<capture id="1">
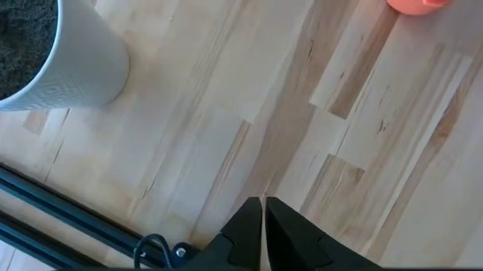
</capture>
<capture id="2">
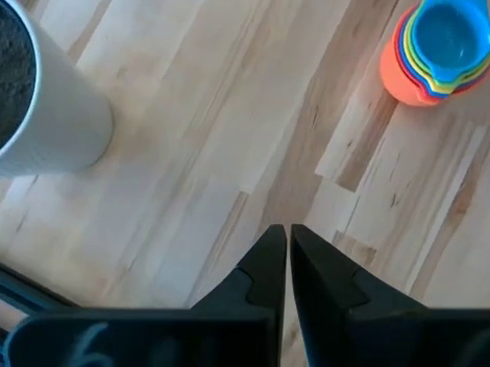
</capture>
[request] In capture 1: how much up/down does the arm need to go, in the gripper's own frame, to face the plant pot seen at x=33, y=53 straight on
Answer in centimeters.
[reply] Shift 5.9 cm up to line up.
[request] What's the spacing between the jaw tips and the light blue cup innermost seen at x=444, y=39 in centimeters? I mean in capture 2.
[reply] 24.7 cm in a straight line.
